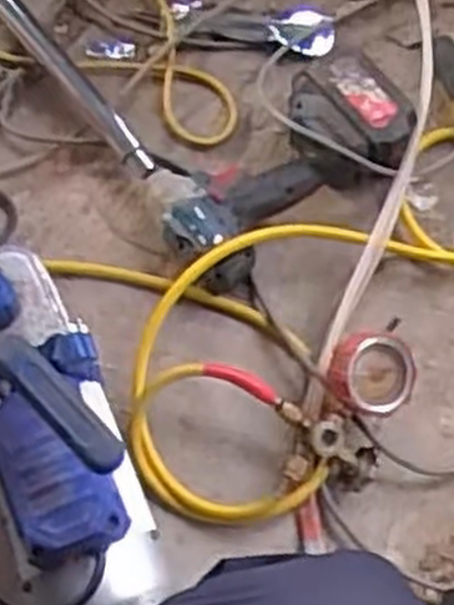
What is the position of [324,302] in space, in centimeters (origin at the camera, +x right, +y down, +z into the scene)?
(9.4, 0.0, 94.9)

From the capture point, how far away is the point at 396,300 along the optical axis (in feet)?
3.149

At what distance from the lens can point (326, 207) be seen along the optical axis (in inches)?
37.66

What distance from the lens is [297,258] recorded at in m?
0.964

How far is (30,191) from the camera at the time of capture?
3.202ft

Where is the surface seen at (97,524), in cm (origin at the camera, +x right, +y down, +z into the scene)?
(-9.3, 16.0, 69.9)

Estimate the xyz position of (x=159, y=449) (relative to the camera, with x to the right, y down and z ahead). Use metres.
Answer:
(-0.063, 0.136, 0.900)

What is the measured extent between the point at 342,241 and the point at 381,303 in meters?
0.071

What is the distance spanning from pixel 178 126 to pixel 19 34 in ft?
0.639

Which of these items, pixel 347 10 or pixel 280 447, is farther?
pixel 347 10

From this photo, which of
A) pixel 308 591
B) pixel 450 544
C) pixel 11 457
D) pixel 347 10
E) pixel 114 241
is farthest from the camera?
pixel 347 10

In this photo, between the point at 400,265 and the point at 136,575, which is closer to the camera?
the point at 136,575

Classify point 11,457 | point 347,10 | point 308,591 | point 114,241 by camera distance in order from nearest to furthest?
point 308,591
point 11,457
point 114,241
point 347,10

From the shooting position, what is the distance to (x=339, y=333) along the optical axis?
0.932 meters

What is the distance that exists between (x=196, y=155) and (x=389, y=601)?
0.553m

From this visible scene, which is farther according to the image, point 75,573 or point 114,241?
point 114,241

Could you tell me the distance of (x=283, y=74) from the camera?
1.039 meters

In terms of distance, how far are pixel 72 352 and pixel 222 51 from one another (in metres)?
0.429

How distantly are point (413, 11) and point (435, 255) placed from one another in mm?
281

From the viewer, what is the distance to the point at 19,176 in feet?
3.212

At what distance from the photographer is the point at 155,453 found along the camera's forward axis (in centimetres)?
87.9

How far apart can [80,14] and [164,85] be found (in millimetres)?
122

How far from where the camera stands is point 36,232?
0.972m
